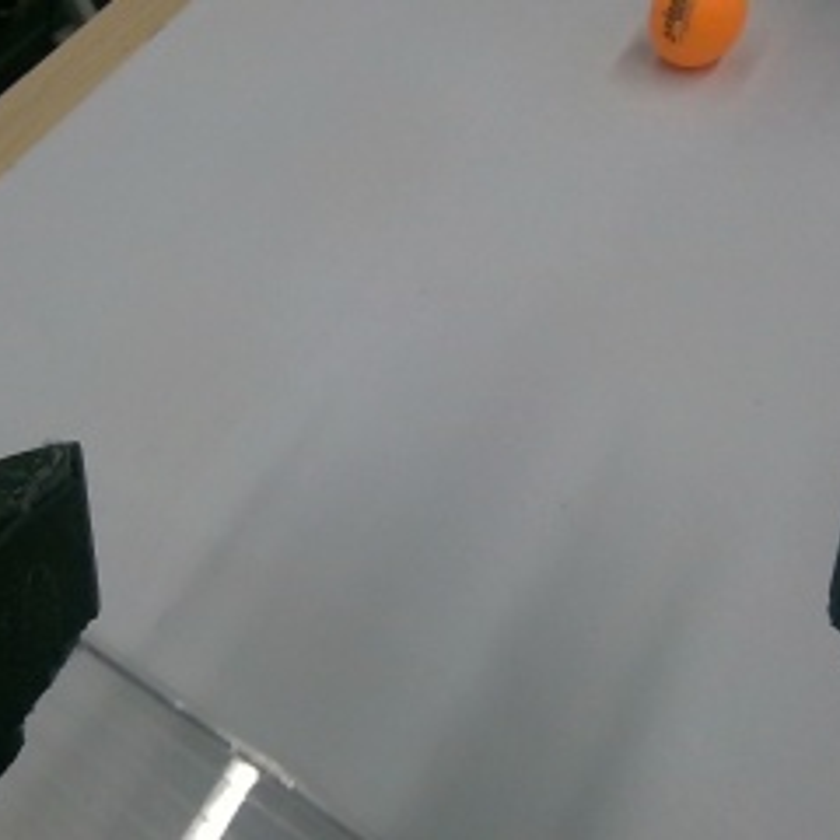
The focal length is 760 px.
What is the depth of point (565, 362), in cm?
26.8
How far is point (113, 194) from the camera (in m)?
0.373
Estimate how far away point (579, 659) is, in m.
0.211
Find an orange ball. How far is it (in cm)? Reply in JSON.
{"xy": [691, 43], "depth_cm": 31.7}
